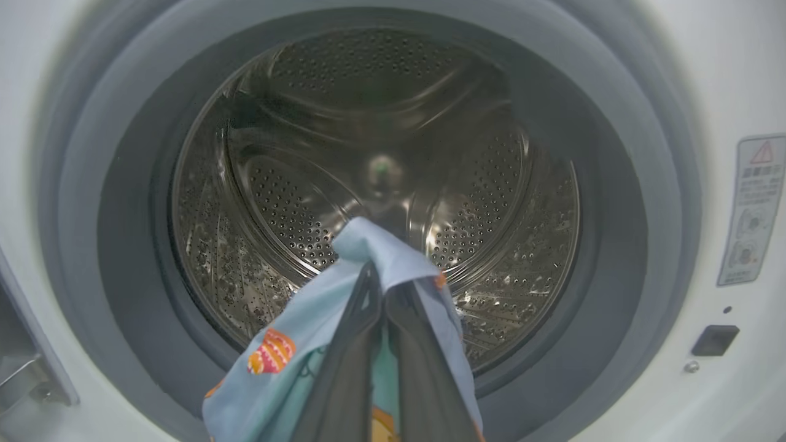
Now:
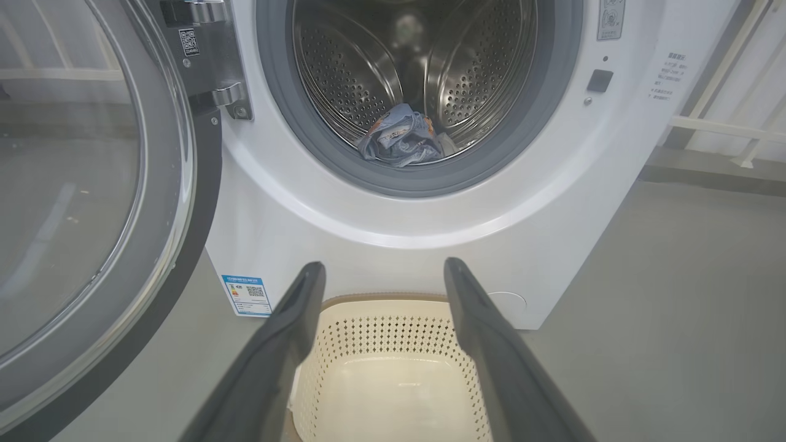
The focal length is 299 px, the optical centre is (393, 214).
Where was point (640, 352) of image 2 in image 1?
out of view
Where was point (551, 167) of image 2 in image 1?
out of view
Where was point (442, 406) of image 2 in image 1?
out of view
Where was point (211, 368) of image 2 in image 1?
out of view
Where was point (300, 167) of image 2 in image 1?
out of view
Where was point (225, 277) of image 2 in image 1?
out of view
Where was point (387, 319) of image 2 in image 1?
out of view
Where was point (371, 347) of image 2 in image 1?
out of view
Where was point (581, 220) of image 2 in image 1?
out of view
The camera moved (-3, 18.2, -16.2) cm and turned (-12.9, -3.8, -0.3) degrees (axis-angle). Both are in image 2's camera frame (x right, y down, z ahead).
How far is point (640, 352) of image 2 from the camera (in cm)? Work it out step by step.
Same point in image 1: out of view, so can't triangulate
Depth ≈ 53.2 cm
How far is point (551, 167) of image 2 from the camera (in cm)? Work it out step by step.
Same point in image 1: out of view, so can't triangulate
Depth ≈ 36.6 cm
